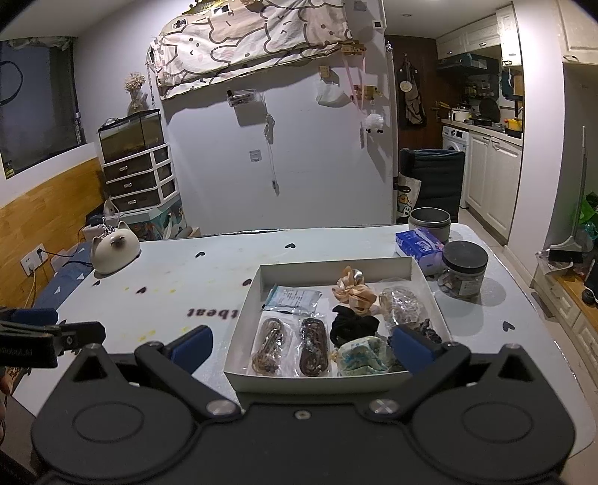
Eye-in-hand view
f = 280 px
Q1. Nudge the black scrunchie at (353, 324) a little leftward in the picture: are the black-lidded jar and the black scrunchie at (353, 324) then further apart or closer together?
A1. further apart

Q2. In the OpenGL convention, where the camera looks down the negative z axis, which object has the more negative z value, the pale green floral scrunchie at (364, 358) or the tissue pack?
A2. the tissue pack

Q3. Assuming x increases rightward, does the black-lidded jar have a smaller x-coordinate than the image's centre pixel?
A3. no

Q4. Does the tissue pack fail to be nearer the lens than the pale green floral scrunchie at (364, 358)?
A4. yes

